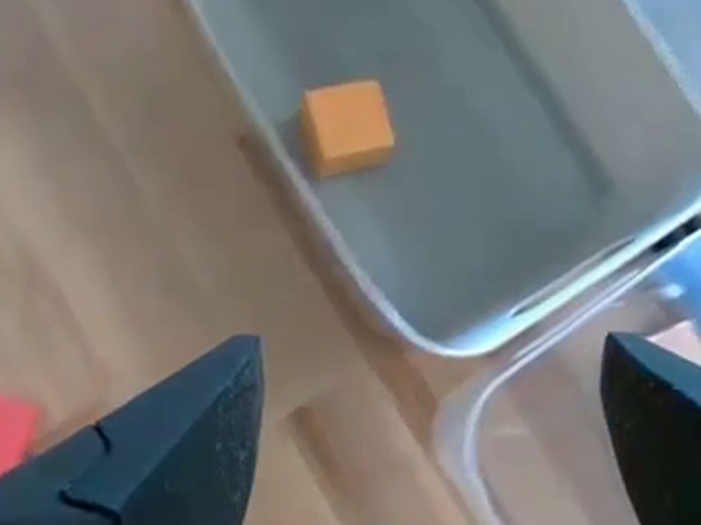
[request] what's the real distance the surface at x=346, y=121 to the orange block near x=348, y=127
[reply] Just about 0.3 cm.
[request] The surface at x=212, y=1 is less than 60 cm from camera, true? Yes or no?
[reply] Yes
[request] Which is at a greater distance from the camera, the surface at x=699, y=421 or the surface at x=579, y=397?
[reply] That's the surface at x=579, y=397.
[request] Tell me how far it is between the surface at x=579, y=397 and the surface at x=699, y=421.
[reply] 25.3 cm
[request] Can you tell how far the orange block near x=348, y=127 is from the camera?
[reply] 29.0 cm from the camera.
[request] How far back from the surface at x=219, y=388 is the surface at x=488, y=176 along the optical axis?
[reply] I'd say 24.1 cm.
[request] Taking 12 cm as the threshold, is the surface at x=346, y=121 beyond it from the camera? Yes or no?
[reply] Yes
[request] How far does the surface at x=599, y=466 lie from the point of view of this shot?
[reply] The depth is 31.7 cm.
